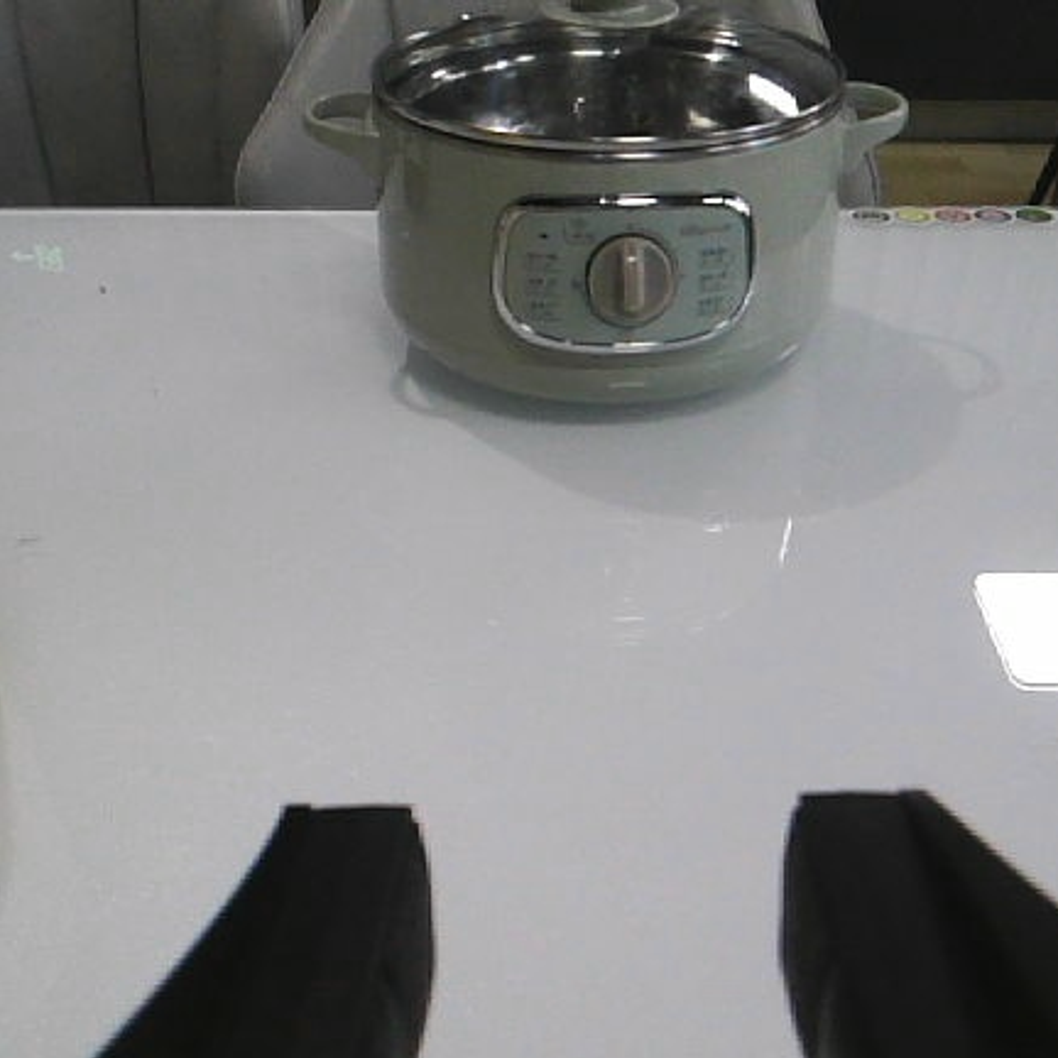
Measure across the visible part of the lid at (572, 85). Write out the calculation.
Physical span ≈ 23.3 cm
Endpoints: (375, 92), (843, 77)
Span in the image = √((843 - 375)² + (92 - 77)²) = 468 px
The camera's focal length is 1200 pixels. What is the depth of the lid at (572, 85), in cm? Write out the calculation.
Depth = focal length · physical span / span in the image = 1200 · 23.3 / 468 = 59.7 cm
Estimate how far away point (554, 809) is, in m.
0.401
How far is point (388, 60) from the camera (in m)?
0.623
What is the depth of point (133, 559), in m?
0.519
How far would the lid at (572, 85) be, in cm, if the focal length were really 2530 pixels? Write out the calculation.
Depth = focal length · physical span / span in the image = 2530 · 23.3 / 468 = 126.0 cm
